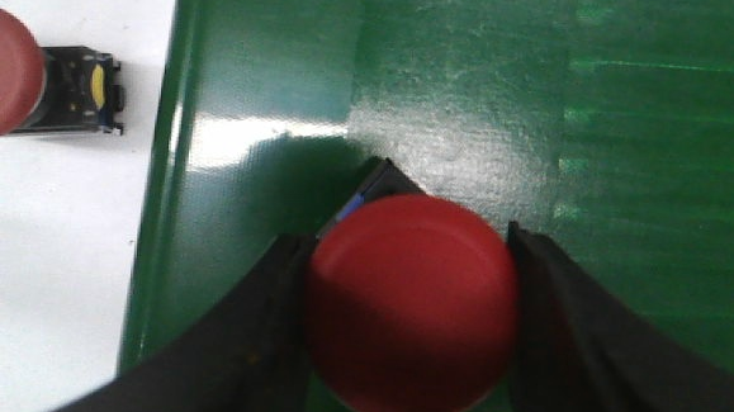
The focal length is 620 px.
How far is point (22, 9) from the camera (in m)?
0.24
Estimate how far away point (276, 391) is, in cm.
9.0
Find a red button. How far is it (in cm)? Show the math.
Pixel: (20, 55)
Endpoints: (22, 23), (22, 122)
Span in pixels = 122 - 23 = 99 px
Actual span: about 2.6 cm
Depth = focal length * actual span / span in pixels = 620 * 2.6 / 99 = 16.3 cm
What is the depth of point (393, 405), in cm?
10.8
